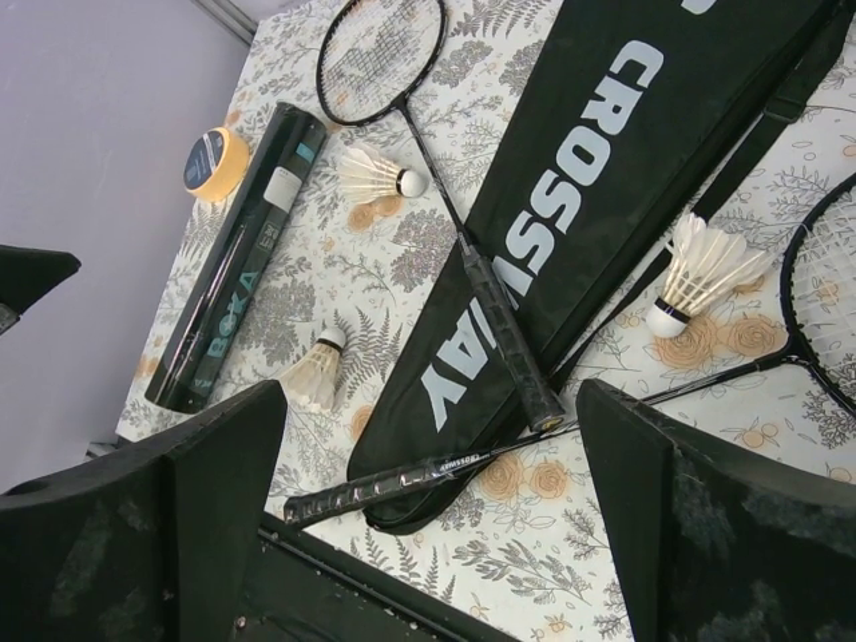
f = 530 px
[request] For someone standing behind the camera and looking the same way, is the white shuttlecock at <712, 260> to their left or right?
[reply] right
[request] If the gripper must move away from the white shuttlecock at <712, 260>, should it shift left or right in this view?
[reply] left
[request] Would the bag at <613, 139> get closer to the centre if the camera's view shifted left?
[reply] no
